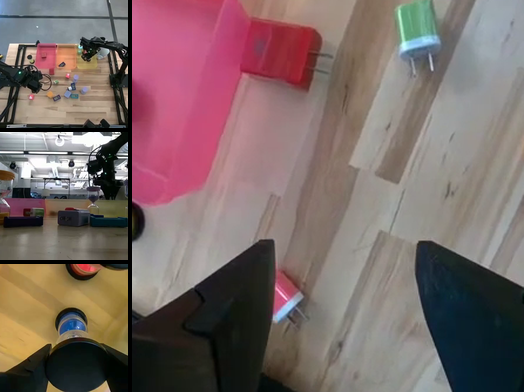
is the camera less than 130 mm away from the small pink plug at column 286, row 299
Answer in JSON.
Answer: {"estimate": false}
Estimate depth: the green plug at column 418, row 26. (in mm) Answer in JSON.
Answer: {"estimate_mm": 273}
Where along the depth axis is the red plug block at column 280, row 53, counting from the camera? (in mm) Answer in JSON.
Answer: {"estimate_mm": 302}
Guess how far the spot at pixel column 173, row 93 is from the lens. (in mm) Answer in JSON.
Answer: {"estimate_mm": 355}
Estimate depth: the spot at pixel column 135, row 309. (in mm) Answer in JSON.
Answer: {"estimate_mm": 381}
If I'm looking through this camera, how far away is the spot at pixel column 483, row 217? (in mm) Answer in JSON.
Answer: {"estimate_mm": 298}
